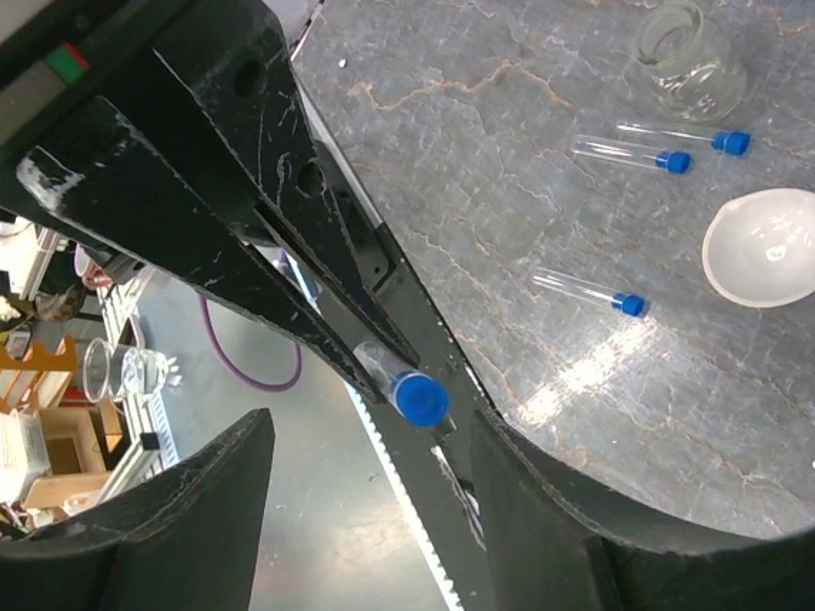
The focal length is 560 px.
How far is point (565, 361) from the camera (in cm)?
40.2
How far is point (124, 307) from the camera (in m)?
0.941
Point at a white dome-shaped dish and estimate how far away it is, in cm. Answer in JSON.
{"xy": [770, 250], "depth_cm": 30.8}
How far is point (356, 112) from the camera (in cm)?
58.0
